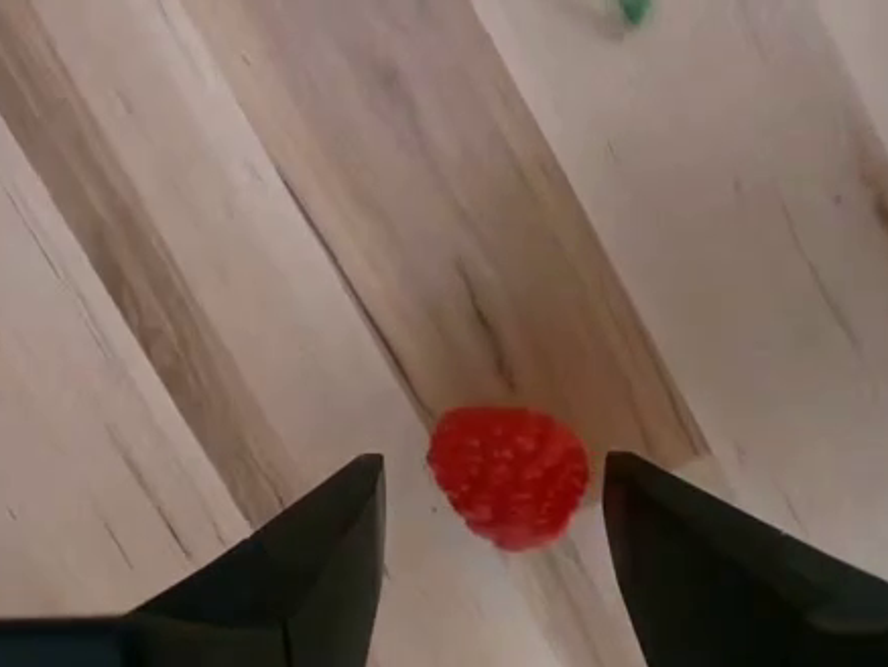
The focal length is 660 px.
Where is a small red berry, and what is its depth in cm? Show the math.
Position in the image: (513, 474)
Opposite edges: (436, 427), (574, 512)
Apparent size = √((574 - 436)² + (512 - 427)²) = 162 px
Real size ≈ 2.7 cm
Depth = focal length × real size / apparent size = 660 × 2.7 / 162 = 11.0 cm
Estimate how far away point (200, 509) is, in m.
0.138
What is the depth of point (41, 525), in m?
0.147
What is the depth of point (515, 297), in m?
0.117
